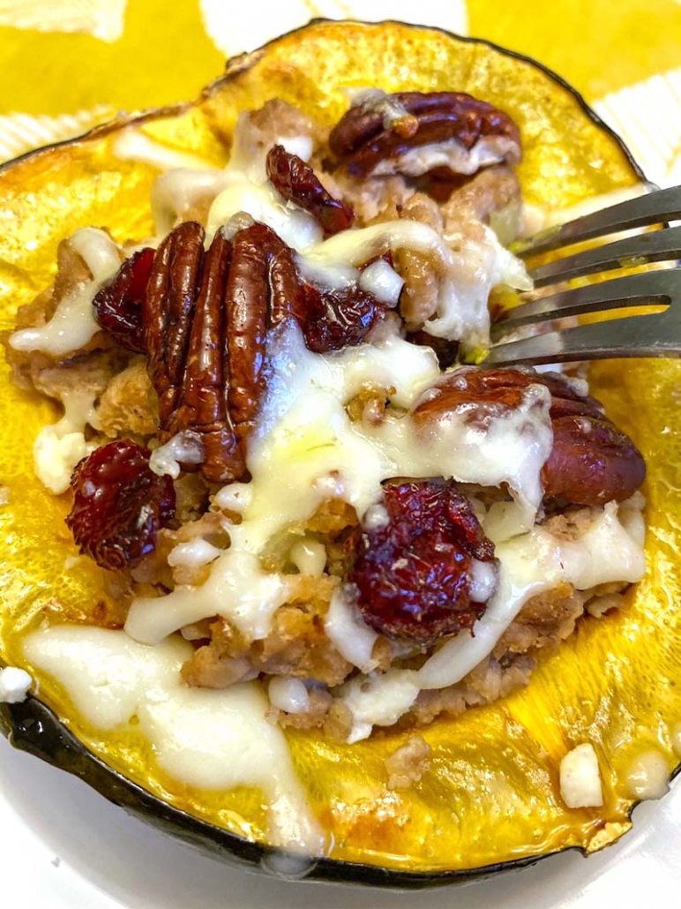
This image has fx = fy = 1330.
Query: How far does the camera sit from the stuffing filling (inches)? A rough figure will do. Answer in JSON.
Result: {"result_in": 7}
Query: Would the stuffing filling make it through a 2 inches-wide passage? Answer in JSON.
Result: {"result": false}
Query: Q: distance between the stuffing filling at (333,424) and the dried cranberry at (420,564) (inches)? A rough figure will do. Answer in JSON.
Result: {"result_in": 1}
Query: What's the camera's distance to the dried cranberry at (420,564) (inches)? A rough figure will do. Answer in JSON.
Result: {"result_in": 7}
